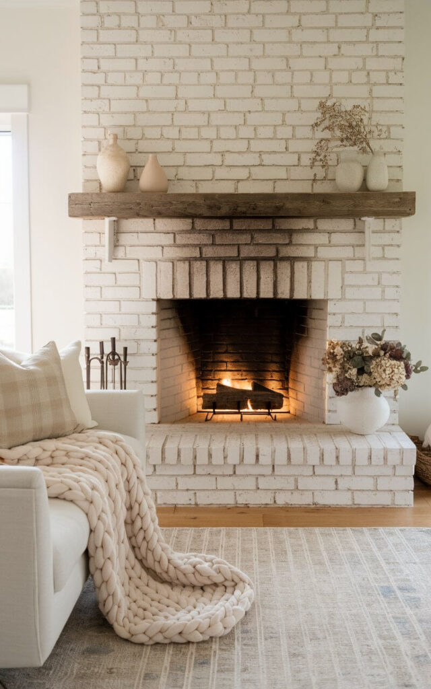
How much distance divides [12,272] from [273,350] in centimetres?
165

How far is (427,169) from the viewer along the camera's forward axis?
13.2 ft

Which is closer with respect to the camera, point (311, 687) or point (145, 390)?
point (311, 687)

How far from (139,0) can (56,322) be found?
5.99ft

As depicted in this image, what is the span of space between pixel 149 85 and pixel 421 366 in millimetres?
2091

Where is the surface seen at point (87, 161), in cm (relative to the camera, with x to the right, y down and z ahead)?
(-70, -100, 383)

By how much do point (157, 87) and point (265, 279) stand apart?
1.18 meters

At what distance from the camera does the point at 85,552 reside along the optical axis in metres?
2.24

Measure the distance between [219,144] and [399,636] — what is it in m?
2.60

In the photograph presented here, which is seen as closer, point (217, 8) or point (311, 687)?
point (311, 687)

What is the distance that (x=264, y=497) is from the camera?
3.57 meters

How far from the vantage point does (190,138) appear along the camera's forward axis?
3.80 metres

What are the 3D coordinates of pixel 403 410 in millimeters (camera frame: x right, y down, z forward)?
(1121, 392, 4207)

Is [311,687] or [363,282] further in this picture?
[363,282]

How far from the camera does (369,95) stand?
375cm

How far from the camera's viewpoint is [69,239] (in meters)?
4.11

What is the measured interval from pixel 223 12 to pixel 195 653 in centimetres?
313

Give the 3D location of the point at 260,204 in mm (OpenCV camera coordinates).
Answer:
(228, -712, 3586)

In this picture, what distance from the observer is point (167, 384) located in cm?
407

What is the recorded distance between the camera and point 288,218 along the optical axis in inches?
150

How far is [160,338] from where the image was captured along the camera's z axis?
3992mm
